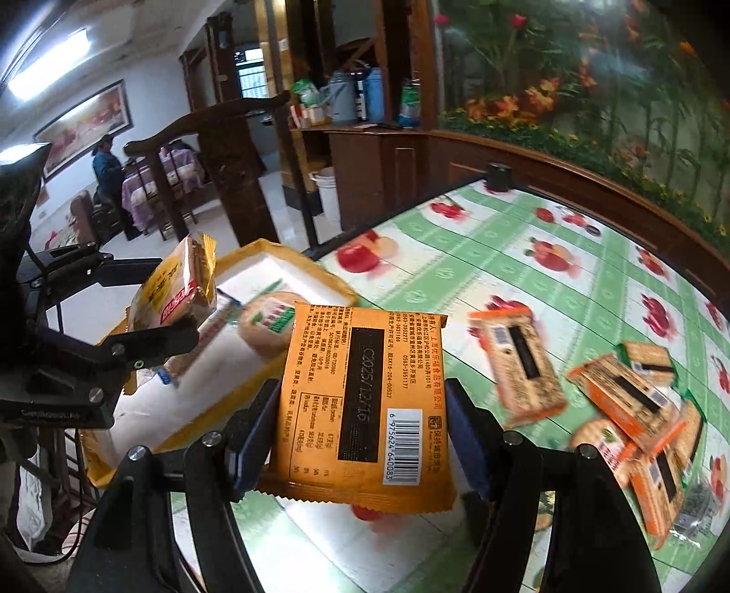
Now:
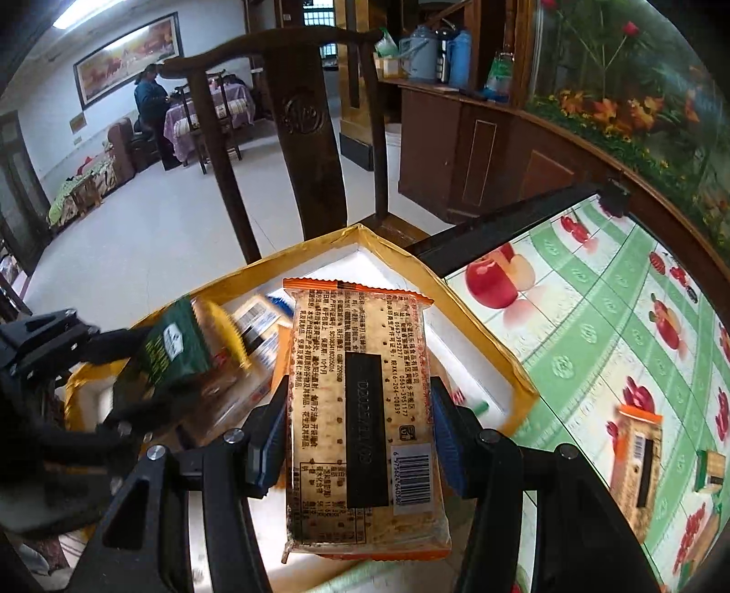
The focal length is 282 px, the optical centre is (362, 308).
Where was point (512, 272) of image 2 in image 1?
[376, 248]
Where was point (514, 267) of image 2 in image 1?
[378, 245]
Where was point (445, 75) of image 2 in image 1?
[365, 112]
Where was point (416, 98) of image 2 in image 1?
[341, 140]
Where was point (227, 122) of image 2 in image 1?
[179, 188]
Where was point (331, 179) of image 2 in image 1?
[264, 225]
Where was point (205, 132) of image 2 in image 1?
[162, 198]
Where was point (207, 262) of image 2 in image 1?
hidden
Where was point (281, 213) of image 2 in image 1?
hidden
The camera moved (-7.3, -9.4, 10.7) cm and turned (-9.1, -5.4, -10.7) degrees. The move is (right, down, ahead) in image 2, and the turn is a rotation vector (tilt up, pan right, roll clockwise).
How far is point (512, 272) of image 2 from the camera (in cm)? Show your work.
Match in image 1: (376, 248)
Lens distortion: too large to triangulate
Depth ≈ 24.4 cm
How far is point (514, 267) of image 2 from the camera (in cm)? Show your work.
Match in image 1: (378, 245)
Lens distortion: too large to triangulate
Depth ≈ 24.7 cm
